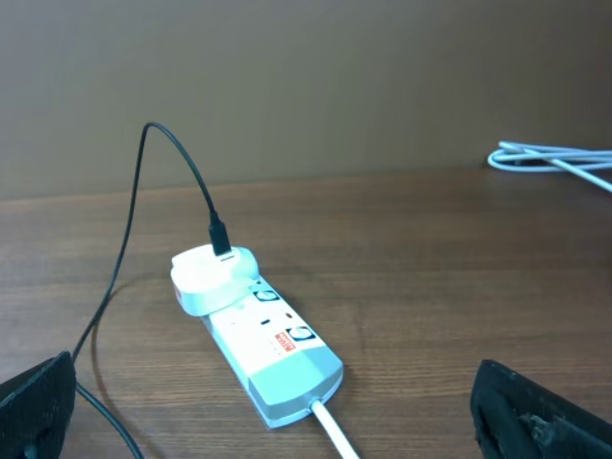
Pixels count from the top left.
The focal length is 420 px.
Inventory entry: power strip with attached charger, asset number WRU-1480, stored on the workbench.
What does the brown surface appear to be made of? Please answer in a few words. Wood or wood-look laminate
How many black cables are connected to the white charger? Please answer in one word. One
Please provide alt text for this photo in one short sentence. A white power strip with a charger and a black cable plugged into it lies on a brown tabletop between two gripper fingers.
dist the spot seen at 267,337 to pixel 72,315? Around 0.200 meters, point to point.
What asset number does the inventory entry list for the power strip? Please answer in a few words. WRU-1480
